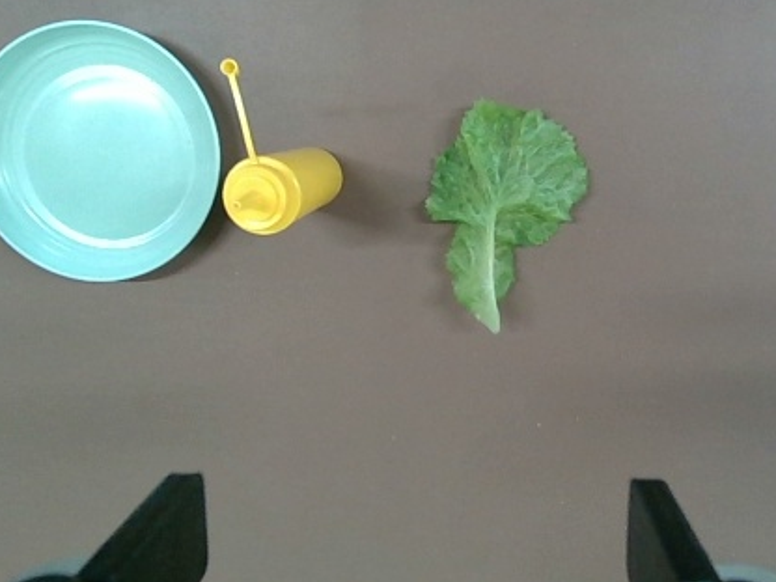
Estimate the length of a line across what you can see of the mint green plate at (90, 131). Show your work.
Physical span ≈ 19.9 cm
Edges: (91, 21), (91, 280)
Span in the image = 280 - 21 = 259 px
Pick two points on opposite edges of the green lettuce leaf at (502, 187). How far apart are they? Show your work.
Physical span ≈ 13.9 cm
Edges: (449, 272), (547, 119)
Span in the image = sqrt((547 - 449)^2 + (272 - 119)^2) = 182 px
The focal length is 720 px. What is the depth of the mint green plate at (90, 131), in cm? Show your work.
Depth = focal length * physical span / span in the image = 720 * 19.9 / 259 = 55.3 cm
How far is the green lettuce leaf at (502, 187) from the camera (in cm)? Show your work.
Depth = focal length * physical span / span in the image = 720 * 13.9 / 182 = 55.0 cm
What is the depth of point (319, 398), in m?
0.60
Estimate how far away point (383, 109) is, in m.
0.56
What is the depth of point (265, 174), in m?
0.42
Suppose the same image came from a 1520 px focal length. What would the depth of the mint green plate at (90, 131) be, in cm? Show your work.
Depth = focal length * physical span / span in the image = 1520 * 19.9 / 259 = 116.8 cm
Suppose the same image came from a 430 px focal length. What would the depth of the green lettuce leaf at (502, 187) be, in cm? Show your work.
Depth = focal length * physical span / span in the image = 430 * 13.9 / 182 = 32.8 cm
